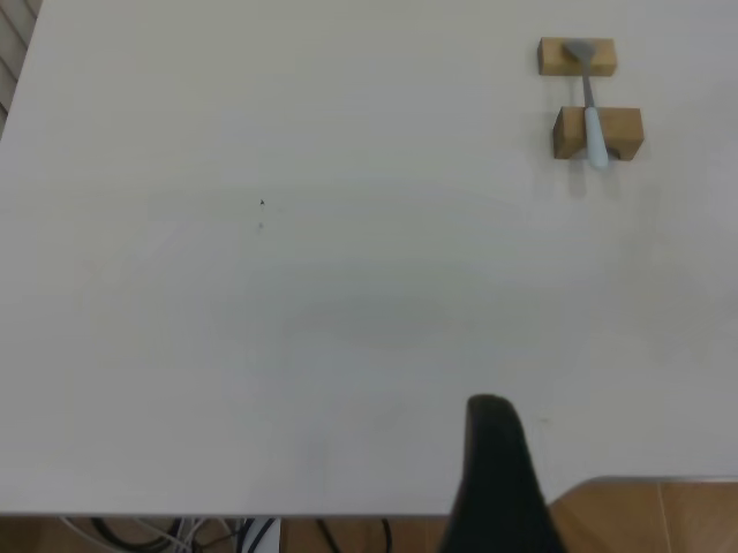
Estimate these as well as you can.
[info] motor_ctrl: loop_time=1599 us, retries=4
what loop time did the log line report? 1599 us
Identify the one closer to the camera: pixel (65, 216) or pixel (93, 23). Pixel (65, 216).
how much further is the spoon at (593, 116) than pixel (566, 444) from the cam
Roughly is fine. Write numbers in words. Seven centimetres.
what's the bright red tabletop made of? the tabletop isn't red, it's white, and i can't tell for sure what it's made of.
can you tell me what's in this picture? it's a view down onto a mostly empty table, with a utensil resting across two blocks near the top right and a dark blurry shape at the bottom edge.
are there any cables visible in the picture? yes, there are some
